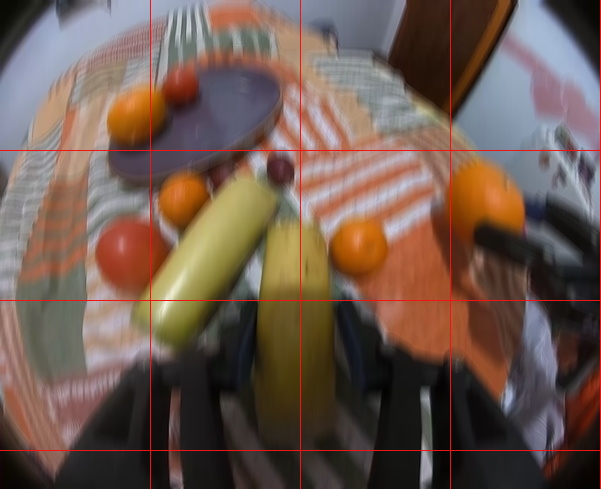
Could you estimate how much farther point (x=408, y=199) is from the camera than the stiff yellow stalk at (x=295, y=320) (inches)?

2.6 in.

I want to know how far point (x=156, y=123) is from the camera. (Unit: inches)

6.6 in.

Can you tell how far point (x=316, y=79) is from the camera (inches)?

9.3 in.

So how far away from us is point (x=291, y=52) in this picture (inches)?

12.6 in.

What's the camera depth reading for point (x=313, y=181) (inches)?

6.4 in.

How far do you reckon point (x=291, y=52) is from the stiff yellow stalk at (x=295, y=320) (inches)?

17.6 in.

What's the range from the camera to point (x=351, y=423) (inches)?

3.5 in.

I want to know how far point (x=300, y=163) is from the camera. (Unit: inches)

6.8 in.

